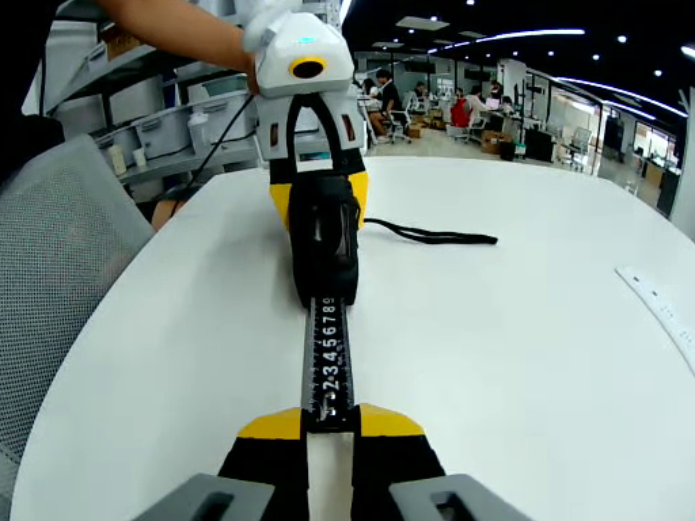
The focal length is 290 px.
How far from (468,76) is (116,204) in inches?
273.98

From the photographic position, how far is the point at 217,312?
0.205 metres

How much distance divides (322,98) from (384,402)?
0.239m

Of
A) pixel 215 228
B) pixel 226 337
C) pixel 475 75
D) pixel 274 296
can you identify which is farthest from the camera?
pixel 475 75

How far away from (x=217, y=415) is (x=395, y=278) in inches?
6.60

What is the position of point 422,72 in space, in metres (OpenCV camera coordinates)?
(1.661, -4.083, 5.128)

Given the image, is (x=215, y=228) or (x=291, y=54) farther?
(x=215, y=228)

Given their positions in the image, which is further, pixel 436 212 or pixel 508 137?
pixel 508 137

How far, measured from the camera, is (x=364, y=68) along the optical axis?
5.117 metres

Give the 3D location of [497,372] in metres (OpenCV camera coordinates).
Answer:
(0.094, 0.068, 0.152)

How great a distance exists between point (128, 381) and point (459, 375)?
220mm

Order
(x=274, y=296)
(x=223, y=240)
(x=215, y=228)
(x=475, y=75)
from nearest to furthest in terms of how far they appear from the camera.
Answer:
(x=274, y=296) → (x=223, y=240) → (x=215, y=228) → (x=475, y=75)

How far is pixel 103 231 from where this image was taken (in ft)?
0.849

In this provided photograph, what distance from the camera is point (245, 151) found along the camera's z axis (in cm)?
99.0

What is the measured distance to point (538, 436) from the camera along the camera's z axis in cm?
11.1

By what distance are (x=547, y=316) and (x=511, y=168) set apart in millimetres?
500

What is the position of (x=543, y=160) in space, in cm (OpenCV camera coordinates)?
(333.6, -173.1, 385.6)

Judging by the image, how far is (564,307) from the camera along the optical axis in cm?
19.4

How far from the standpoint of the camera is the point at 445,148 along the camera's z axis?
4.074 m

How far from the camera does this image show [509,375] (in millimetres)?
149

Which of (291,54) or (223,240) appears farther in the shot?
(223,240)

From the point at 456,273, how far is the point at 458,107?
5.510 m

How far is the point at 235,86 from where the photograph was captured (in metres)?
1.185
